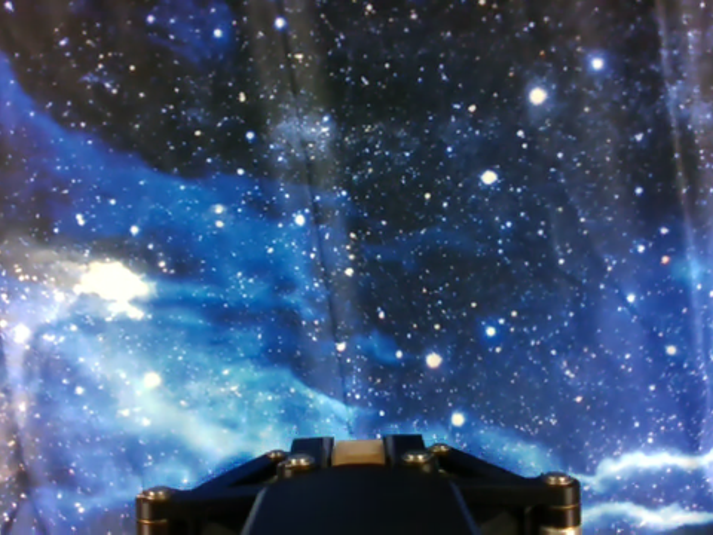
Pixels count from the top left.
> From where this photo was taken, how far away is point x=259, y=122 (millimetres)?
395 millimetres.
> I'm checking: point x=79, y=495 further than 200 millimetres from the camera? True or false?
True.
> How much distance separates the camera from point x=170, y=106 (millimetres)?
399 millimetres.
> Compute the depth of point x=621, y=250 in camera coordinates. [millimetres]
387 millimetres.
